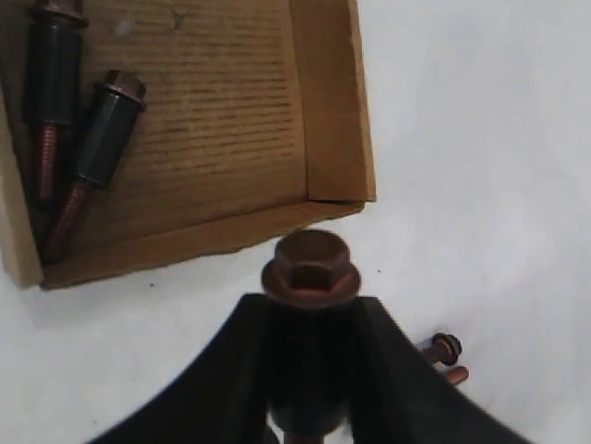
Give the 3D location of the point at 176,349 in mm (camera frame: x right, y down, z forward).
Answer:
(-53, 56, 242)

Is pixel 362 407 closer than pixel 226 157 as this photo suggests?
Yes

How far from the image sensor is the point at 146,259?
0.642ft

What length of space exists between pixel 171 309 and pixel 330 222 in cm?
10.0

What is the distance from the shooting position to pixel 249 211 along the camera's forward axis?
10.11 inches

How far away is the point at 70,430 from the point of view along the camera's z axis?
21.6 centimetres

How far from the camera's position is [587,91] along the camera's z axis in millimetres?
483

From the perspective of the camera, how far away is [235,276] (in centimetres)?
25.8

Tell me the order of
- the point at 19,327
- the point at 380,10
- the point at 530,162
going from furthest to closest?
the point at 530,162, the point at 380,10, the point at 19,327

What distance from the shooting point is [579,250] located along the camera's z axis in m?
0.481

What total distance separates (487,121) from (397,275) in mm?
144

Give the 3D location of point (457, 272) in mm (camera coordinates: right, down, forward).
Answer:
(113, 35, 370)

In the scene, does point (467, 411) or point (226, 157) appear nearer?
point (467, 411)

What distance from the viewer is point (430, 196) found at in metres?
0.349

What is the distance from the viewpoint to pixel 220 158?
0.808 feet

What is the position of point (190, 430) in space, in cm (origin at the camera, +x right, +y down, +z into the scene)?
(-1.3, 2.6, 6.8)

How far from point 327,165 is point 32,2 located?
0.467 feet

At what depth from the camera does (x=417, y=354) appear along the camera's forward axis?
9.1 centimetres

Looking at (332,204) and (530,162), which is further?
(530,162)

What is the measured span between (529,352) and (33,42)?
0.409m

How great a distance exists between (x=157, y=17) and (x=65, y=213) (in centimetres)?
9.3

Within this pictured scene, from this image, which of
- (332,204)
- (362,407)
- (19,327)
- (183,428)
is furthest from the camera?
(332,204)

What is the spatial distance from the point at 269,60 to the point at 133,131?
80mm
